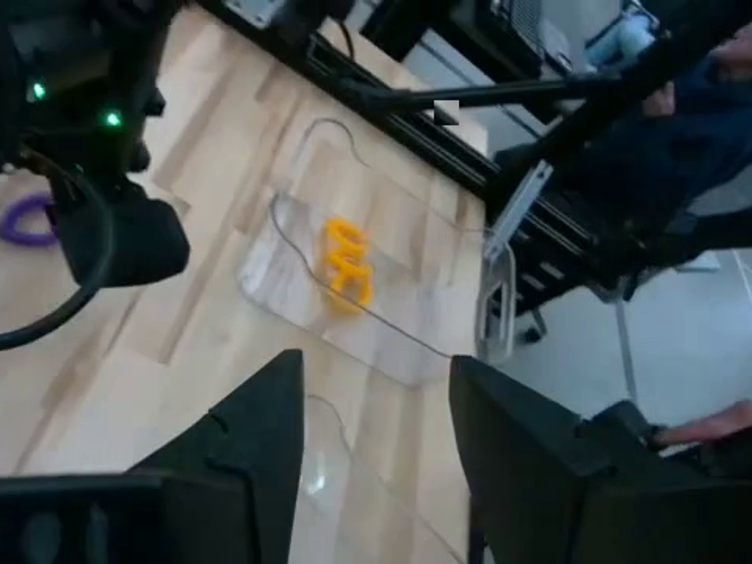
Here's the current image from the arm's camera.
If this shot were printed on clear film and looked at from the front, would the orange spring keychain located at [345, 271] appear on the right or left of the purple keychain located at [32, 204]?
Right.
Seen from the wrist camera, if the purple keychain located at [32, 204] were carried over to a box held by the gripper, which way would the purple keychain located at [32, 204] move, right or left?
Right.
